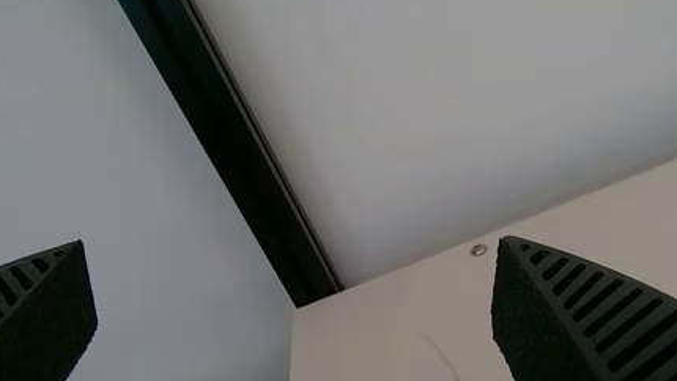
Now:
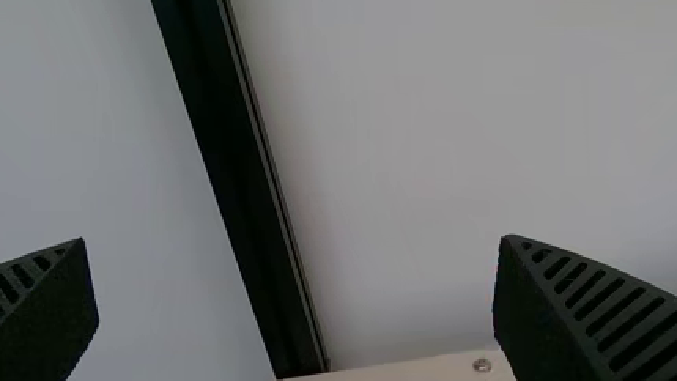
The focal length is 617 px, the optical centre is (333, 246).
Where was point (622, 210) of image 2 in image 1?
[581, 81]
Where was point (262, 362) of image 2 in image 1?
[280, 297]
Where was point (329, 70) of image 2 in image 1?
[280, 10]
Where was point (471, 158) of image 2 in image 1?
[428, 63]
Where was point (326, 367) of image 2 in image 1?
[339, 287]
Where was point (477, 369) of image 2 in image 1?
[475, 253]
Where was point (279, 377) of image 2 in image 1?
[298, 305]
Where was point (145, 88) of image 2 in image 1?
[122, 66]
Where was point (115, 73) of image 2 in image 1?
[93, 58]
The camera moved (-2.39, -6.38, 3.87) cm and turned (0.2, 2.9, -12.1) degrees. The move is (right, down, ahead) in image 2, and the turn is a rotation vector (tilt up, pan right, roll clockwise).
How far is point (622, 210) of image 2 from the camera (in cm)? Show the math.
Match in image 1: (581, 81)
Lens distortion: small
With the camera's turn undone = (581, 81) rotated by (-0.2, -2.9, 12.1) degrees = (573, 138)
Disparity in y = 138 - 210 = -72 px
Pixels from centre = 138 - 246 = -108 px
Depth = (focal length * move down - pixels from centre * move ahead) / disparity = (617 * (-6.38) - (-108) * 3.87) / (-72) = (-3936.46 - (-417.96)) / (-72) = -3518.5 / (-72) = 48.9 cm
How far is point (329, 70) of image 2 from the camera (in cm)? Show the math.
Match in image 1: (280, 10)
Lens distortion: small
With the camera's turn undone = (280, 10) rotated by (-0.2, -2.9, 12.1) degrees = (299, 2)
Disparity in y = 2 - 70 = -68 px
Pixels from centre = 2 - 246 = -244 px
Depth = (focal length * move down - pixels from centre * move ahead) / disparity = (617 * (-6.38) - (-244) * 3.87) / (-68) = (-3936.46 - (-944.28)) / (-68) = -2992.18 / (-68) = 44.0 cm
